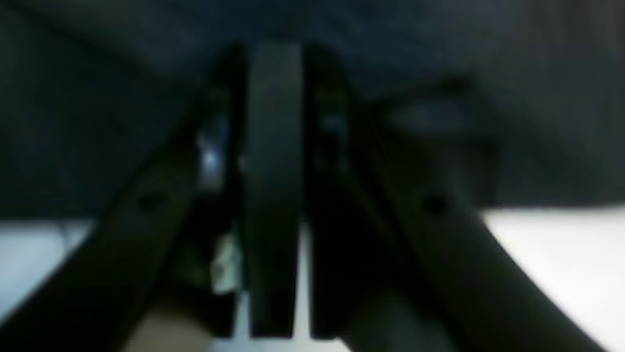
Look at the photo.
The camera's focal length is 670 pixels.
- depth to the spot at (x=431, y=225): 8 cm
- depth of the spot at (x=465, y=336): 6 cm
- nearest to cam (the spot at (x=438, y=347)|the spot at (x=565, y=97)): The spot at (x=438, y=347)
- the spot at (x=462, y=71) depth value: 15 cm
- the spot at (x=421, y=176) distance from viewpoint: 9 cm
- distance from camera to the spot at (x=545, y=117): 15 cm
